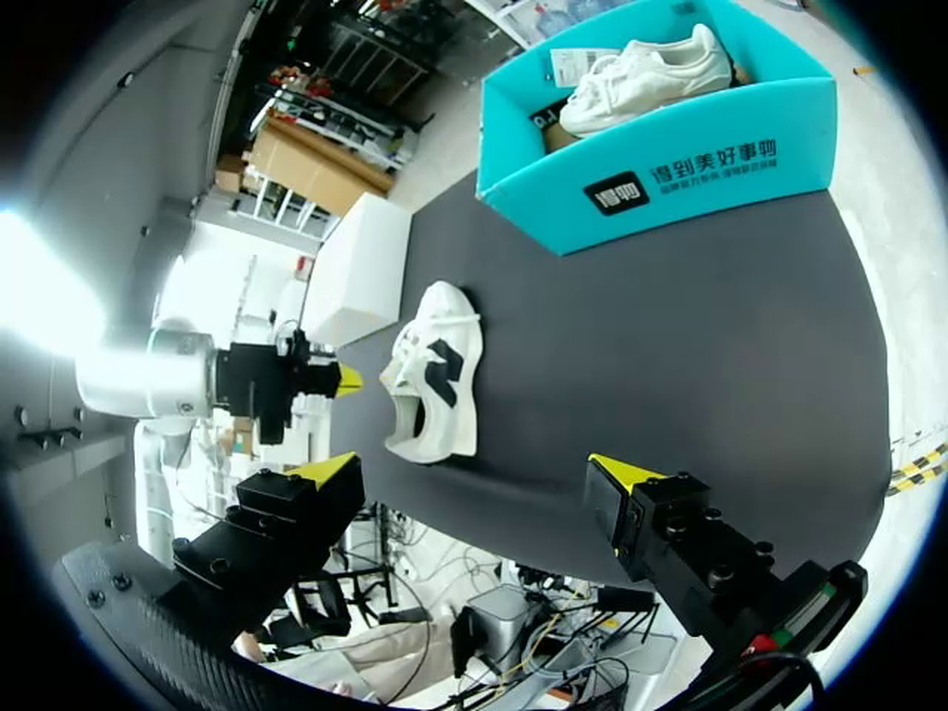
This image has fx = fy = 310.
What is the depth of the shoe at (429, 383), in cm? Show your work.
Real span ≈ 28.1 cm
Opposite edges: (425, 463), (435, 282)
Span in the image = sqrt((435 - 425)^2 + (463 - 282)^2) = 181 px
Distance from the camera = focal length * real span / span in the image = 310 * 28.1 / 181 = 48.1 cm
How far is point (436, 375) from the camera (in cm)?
43.8
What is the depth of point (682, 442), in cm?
25.0
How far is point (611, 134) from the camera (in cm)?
19.3
